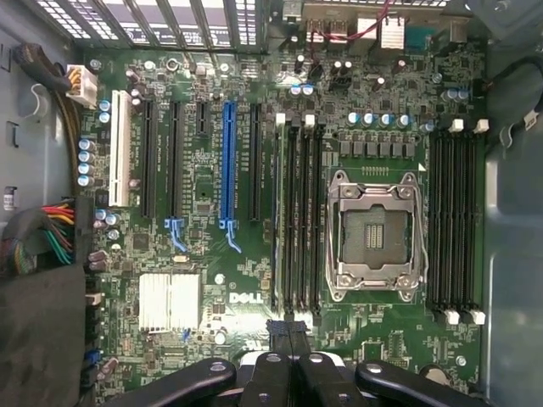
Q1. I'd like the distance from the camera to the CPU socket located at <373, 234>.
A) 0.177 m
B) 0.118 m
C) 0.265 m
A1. C

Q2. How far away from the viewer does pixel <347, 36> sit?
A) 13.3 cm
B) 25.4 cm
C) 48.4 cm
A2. B

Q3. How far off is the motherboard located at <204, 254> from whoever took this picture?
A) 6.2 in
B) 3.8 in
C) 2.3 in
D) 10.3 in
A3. D

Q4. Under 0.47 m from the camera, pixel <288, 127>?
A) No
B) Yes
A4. B

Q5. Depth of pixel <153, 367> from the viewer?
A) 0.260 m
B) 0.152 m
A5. A

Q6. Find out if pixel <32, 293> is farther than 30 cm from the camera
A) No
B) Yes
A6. A

